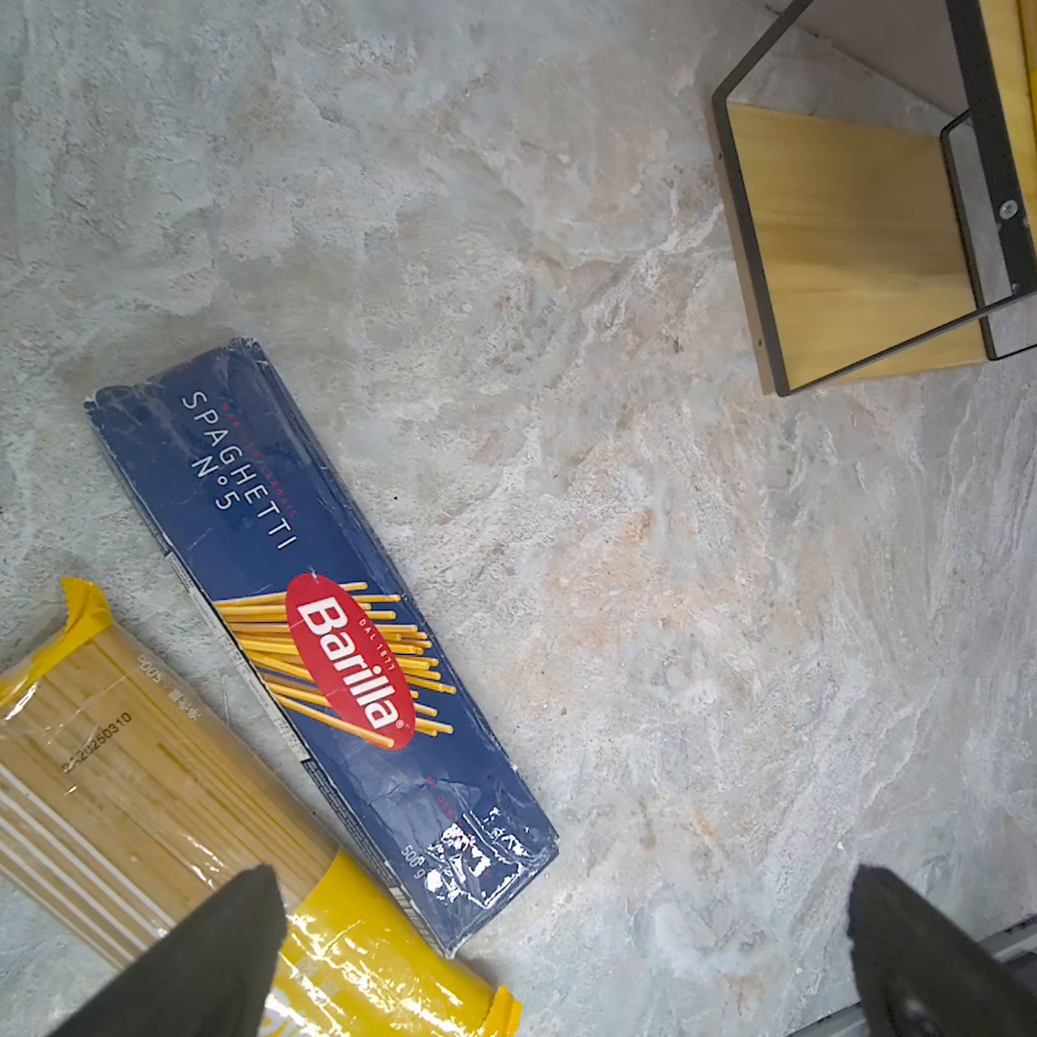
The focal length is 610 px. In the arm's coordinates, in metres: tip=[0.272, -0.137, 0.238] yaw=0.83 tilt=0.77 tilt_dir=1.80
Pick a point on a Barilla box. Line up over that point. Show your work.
Barilla box: pixel (214, 451)
Spot straight below the gripper: (352, 723)
Offset right in the picture ≈ -0.060 m
Offset up in the picture ≈ 0.108 m
Picture right, in the arm's axes = (cos(yaw), sin(yaw)) = (cos(0.83), sin(0.83)) = (0.675, 0.738)
Picture up, in the arm's axes = (-sin(yaw), cos(yaw)) = (-0.738, 0.675)
Move = offset right × picture right + offset up × picture up = -0.060 × (0.675, 0.738) + 0.108 × (-0.738, 0.675) = (-0.120, 0.029) m
New position = tip + move = (0.272, -0.137) + (-0.120, 0.029) = (0.152, -0.108) m
Length of the move = √((-0.120)² + 0.029²) = 0.123 m
Lined up already (within 0.02 m)? 0.123 ≥ 0.02, so no
